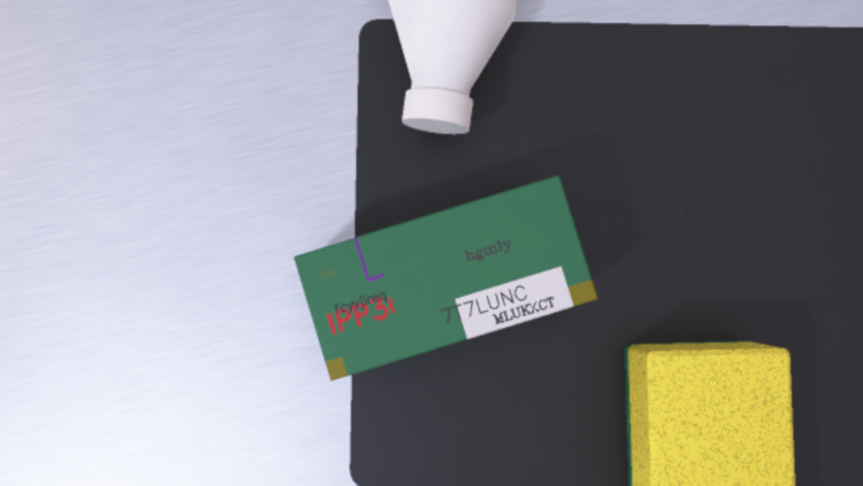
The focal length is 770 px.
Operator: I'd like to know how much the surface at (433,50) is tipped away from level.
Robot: 29 deg
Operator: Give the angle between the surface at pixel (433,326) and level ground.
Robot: 0 deg
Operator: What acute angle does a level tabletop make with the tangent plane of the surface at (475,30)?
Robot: 39 deg
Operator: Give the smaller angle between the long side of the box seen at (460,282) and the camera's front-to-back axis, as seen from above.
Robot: 72 deg
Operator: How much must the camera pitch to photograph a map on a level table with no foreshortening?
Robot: 2 deg
